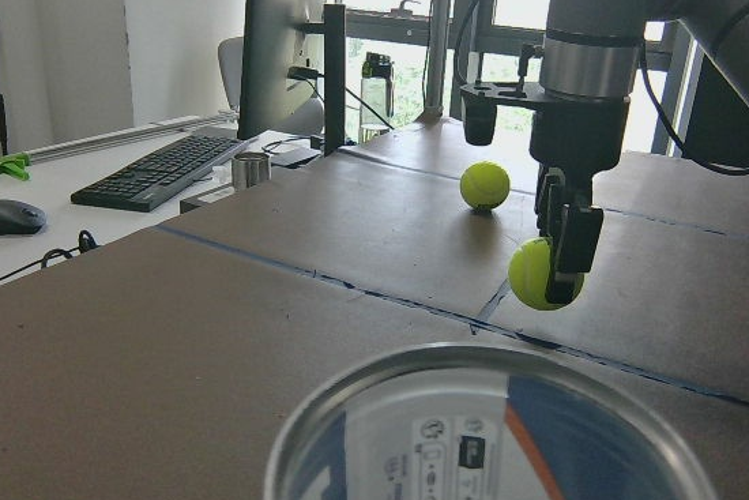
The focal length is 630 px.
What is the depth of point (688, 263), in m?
0.735
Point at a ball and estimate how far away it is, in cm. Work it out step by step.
Location: (482, 179)
Opposite edges: (462, 196), (507, 174)
Span in pixels = √((507 − 462)² + (196 − 174)²) = 50 px
Real span ≈ 6.6 cm
Depth = focal length × real span ÷ span in pixels = 630 × 6.6 ÷ 50 = 83.2 cm
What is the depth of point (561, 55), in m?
0.444
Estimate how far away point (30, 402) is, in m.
0.435
